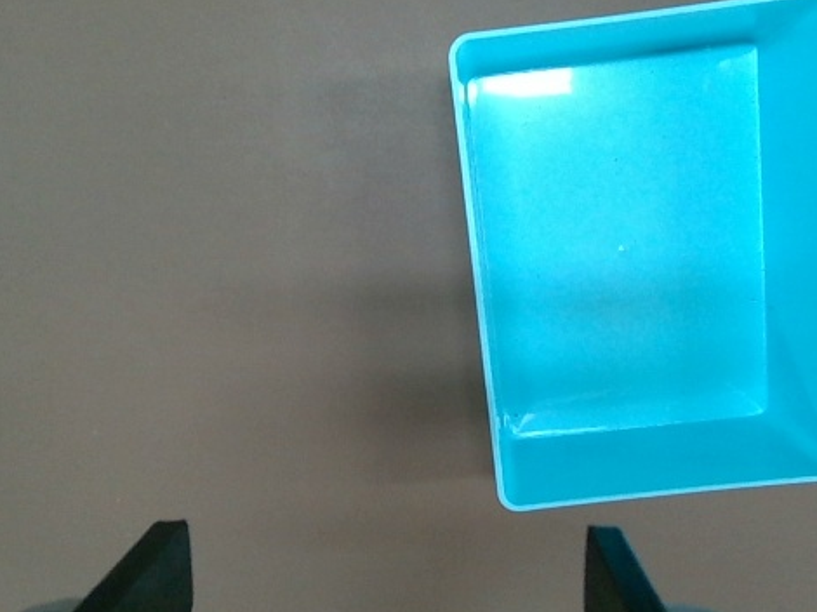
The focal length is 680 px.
For a straight-on approach to the box seen at (644, 244), what lateral and vertical repositioning does the gripper need first? Give it in cm. A rough figure will do. Use a full sentence.
Aligning the claw with the box seen at (644, 244) in the gripper's own frame takes 18 cm to the right and 6 cm up.

Find the distance between the box seen at (644, 244) and the camera. Give it in cm. A rough figure will do. Use a full sentence.
The z-distance from the camera to the box seen at (644, 244) is 53 cm.

